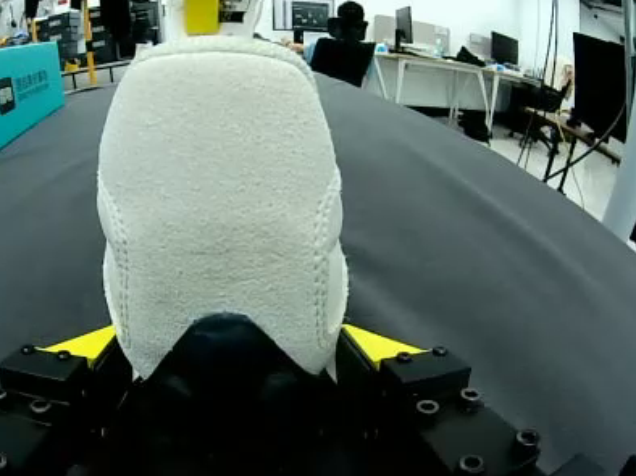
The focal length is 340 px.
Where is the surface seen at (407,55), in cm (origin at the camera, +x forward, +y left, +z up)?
(280.6, -92.7, 164.4)

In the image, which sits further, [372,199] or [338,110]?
[338,110]

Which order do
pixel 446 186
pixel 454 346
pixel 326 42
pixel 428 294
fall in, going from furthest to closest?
pixel 326 42, pixel 446 186, pixel 428 294, pixel 454 346

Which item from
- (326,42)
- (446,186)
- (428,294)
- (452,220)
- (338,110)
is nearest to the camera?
(428,294)

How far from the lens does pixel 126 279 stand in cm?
7.1

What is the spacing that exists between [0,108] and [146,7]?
94.69 inches

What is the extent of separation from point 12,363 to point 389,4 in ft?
12.797

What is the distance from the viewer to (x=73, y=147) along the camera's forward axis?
332 millimetres

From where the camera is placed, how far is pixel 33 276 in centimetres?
14.8

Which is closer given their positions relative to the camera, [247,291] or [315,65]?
[247,291]

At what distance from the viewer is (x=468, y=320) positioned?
0.163 m

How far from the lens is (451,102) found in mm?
3865

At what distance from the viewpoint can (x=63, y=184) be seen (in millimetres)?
248

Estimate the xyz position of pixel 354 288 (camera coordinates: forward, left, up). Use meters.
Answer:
(0.178, -0.020, -0.026)

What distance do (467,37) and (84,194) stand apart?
14.766 feet

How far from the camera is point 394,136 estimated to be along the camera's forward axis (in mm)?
411

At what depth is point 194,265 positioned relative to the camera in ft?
0.242

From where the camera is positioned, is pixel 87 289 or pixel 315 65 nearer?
pixel 87 289

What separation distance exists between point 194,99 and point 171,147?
13 millimetres

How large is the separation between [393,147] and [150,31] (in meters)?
2.629

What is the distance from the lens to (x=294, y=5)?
103.44 inches

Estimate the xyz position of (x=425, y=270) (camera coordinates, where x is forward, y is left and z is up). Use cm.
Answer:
(19.5, -6.4, -2.0)
